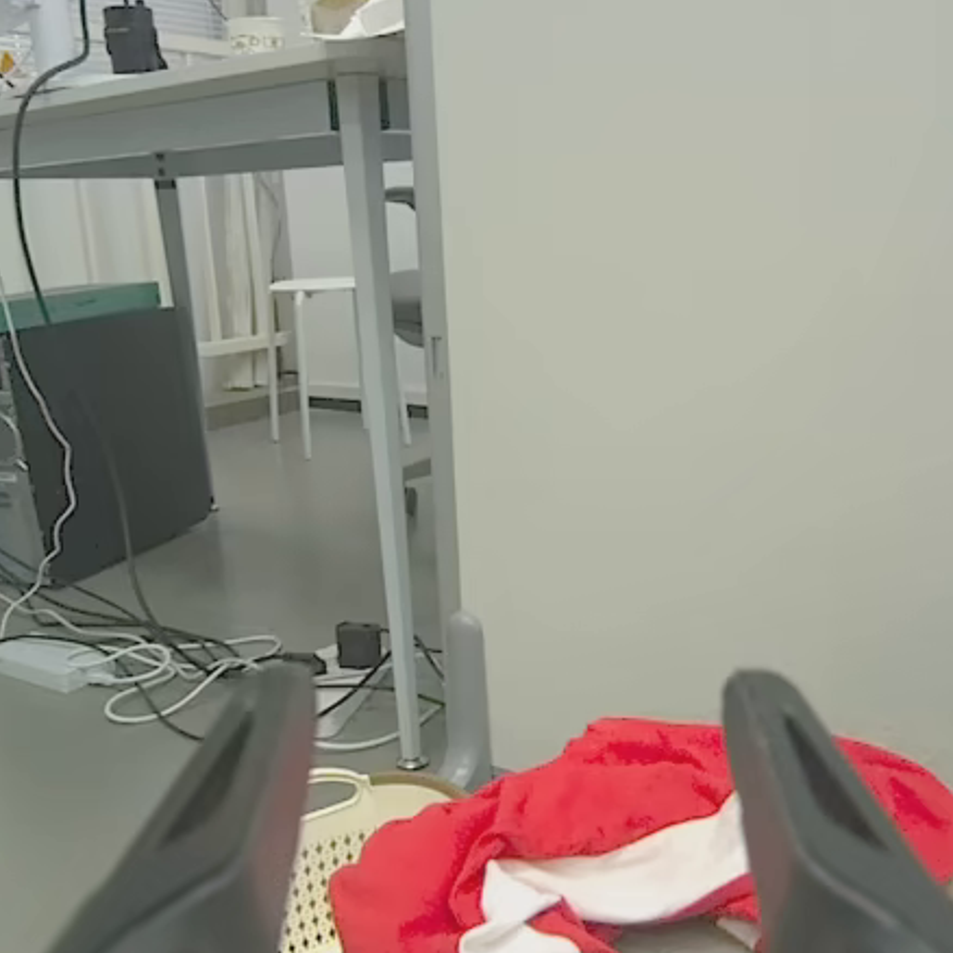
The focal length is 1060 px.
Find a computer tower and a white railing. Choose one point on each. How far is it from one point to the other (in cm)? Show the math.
Computer tower: pixel (112, 362), depth ≈ 192.4 cm
White railing: pixel (229, 336), depth ≈ 339.7 cm
Difference across the image ≈ 50.7 cm
Depth difference = 339.7 − 192.4 = 147.3 cm
Distance = √(difference across the image² + depth difference²) = √(50.7² + 147.3²) = 155.8 cm
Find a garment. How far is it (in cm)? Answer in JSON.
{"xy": [490, 890], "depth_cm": 34.7}
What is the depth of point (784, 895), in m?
0.08
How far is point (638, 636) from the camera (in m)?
0.96
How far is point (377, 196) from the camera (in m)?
1.07
